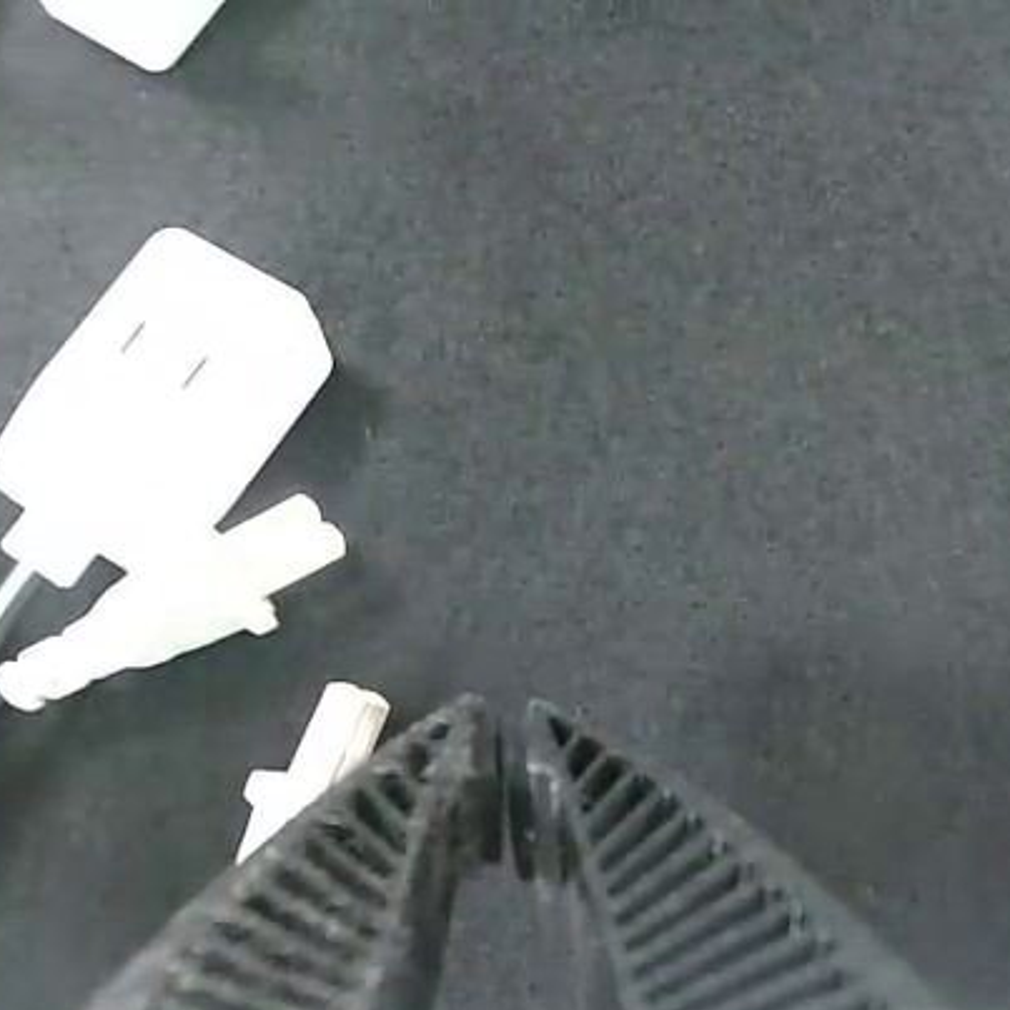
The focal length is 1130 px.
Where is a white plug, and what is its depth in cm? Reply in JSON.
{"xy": [201, 595], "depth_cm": 16.5}
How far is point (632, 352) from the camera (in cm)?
18.8
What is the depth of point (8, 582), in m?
0.169
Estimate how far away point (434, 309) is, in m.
0.191
